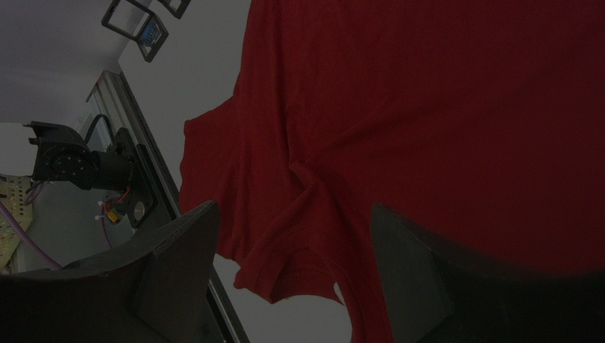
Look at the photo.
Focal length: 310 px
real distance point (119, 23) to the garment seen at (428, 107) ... 0.643 m.
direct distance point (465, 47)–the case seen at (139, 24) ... 0.617 m.
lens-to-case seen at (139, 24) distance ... 0.621 m.
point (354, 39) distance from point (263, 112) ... 0.138 m.
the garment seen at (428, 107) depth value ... 0.283 m.
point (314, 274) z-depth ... 0.314 m.
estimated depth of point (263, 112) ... 0.389 m.
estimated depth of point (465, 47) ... 0.272 m.
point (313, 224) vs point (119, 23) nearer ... Point (313, 224).
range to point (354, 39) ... 0.336 m.
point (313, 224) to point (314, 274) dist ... 0.056 m.
